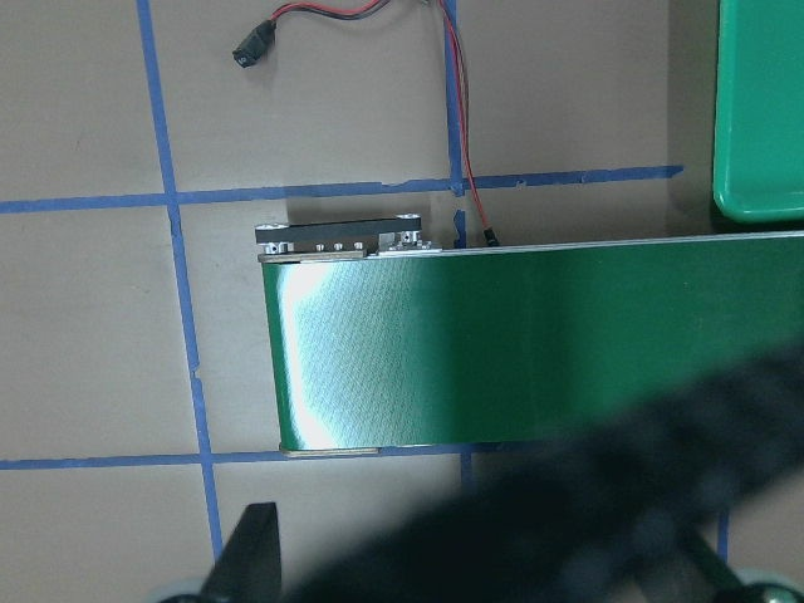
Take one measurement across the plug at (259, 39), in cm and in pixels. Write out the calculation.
Actual size ≈ 4.3 cm
Endpoints: (238, 64), (274, 24)
Size in the image = sqrt((274 - 238)^2 + (64 - 24)^2) = 54 px
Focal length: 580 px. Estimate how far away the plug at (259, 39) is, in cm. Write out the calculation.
Distance = focal length * actual size / size in the image = 580 * 4.3 / 54 = 46.2 cm
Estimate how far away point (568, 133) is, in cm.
47.2
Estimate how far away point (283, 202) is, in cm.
48.7
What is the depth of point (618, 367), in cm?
43.9
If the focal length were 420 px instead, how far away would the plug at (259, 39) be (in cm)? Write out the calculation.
Distance = focal length * actual size / size in the image = 420 * 4.3 / 54 = 33.4 cm
